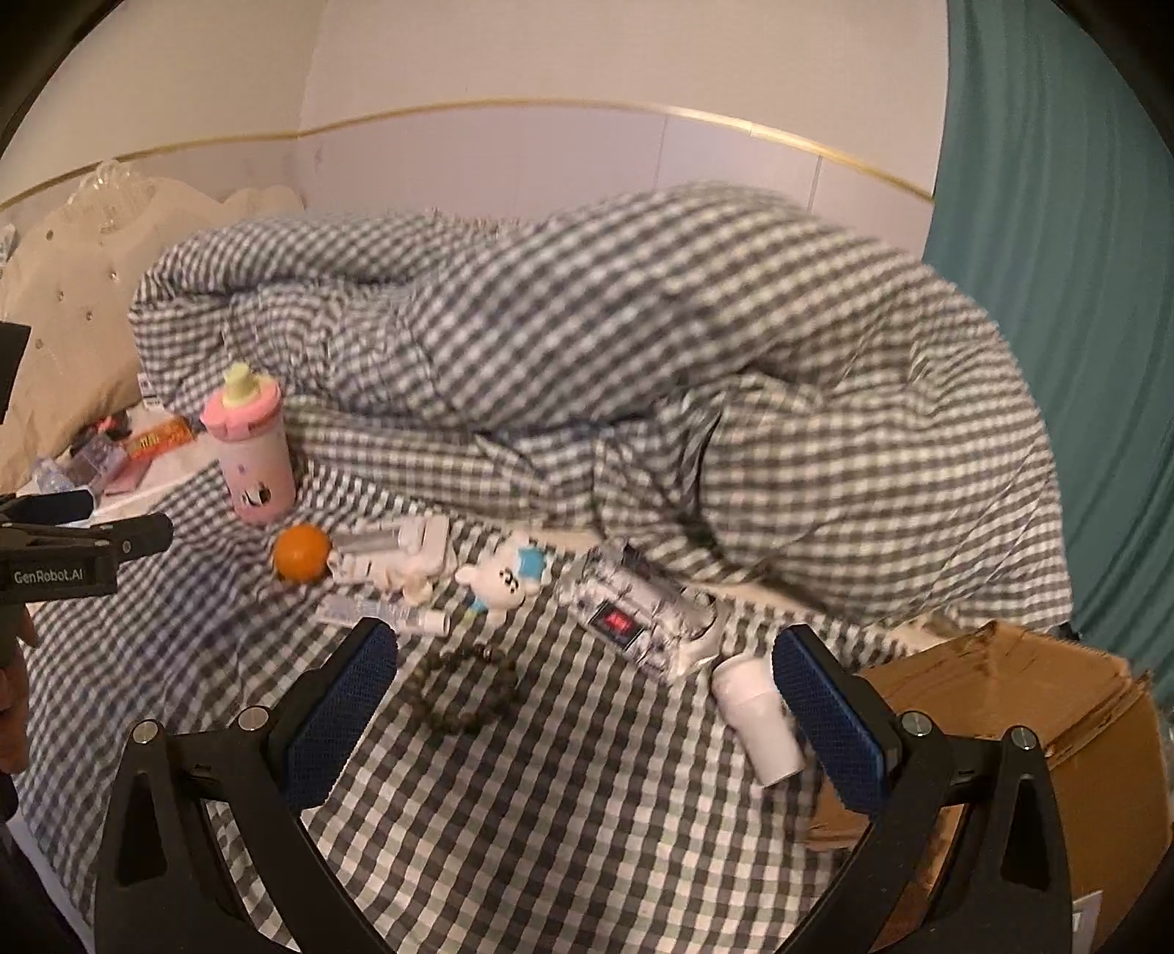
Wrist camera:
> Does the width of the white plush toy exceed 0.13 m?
No.
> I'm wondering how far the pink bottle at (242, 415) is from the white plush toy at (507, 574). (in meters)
0.282 m.
